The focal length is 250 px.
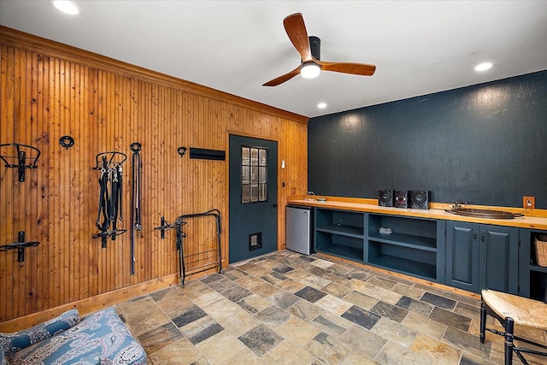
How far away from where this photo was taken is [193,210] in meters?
3.54

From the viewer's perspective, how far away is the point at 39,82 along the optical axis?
2.38 meters

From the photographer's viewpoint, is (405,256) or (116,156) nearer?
(116,156)

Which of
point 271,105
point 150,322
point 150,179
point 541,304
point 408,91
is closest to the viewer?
point 541,304

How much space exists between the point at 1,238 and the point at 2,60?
5.19 feet

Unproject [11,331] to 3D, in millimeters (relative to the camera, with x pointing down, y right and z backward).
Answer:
(1342, -2365, -2250)

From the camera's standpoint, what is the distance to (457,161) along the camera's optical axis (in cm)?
363

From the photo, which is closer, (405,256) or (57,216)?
(57,216)

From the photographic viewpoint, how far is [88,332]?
178cm

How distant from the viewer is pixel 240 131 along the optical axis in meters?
4.13

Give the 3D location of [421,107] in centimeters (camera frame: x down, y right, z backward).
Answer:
(-119, 234, -393)

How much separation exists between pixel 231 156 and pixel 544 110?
4132mm

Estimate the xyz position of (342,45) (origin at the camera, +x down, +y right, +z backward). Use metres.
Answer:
(-1.35, 0.68, -2.46)

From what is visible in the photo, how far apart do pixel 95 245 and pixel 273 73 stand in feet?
9.32

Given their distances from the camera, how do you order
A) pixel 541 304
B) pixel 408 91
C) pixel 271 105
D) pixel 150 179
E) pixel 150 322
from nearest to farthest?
pixel 541 304, pixel 150 322, pixel 150 179, pixel 408 91, pixel 271 105

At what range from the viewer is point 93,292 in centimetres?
269

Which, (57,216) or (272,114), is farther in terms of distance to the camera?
(272,114)

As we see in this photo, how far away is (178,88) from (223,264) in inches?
104

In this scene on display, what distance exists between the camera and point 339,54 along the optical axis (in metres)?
2.64

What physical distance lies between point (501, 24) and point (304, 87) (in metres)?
2.08

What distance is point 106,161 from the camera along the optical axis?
2740 mm

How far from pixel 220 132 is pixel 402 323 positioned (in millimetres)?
3311

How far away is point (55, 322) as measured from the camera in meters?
1.91
